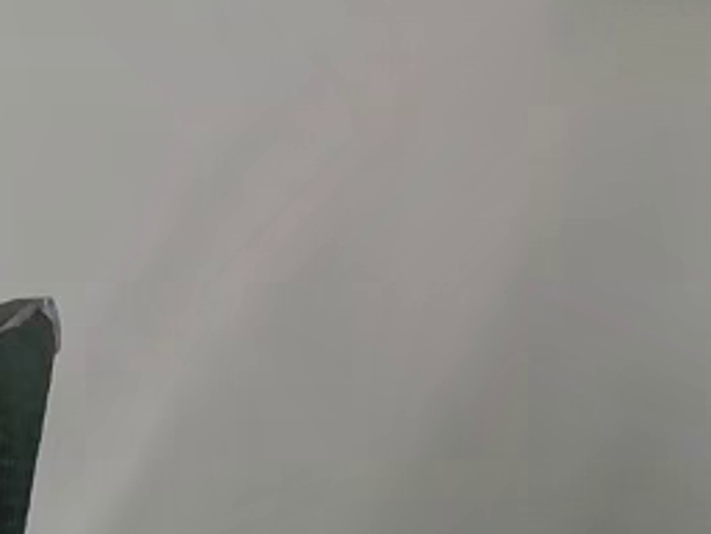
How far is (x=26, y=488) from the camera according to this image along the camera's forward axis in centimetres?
9.4

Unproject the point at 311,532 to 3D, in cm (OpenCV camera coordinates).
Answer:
(-0.7, 4.0, 16.8)

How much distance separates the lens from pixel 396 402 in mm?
179

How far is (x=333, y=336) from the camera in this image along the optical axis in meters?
0.19

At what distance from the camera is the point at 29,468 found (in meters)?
0.10

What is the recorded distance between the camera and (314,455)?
0.18 metres

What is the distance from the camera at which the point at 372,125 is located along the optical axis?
21.2cm

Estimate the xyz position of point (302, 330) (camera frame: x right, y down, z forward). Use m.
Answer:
(-0.009, 0.011, 0.190)

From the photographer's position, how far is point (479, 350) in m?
0.18

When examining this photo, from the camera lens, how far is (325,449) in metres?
0.18

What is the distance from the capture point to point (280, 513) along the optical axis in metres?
0.17

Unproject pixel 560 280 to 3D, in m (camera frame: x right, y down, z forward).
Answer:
(0.035, 0.002, 0.186)
